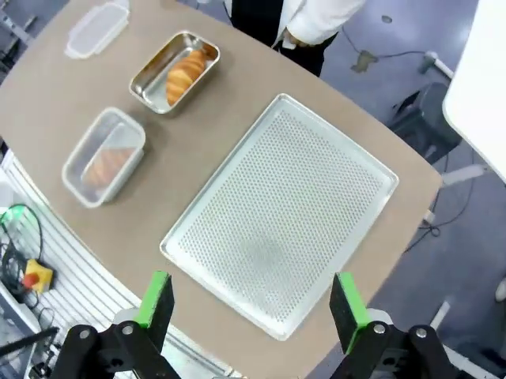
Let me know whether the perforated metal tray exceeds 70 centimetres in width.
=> No.
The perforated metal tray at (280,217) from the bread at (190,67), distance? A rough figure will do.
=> 36 centimetres.
